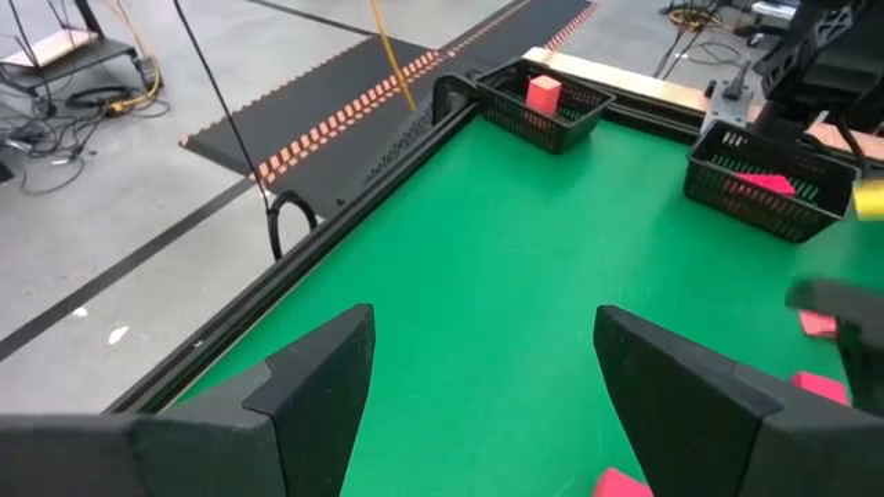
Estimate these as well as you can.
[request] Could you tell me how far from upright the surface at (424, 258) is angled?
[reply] 90 deg
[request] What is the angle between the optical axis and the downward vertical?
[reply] 43 deg
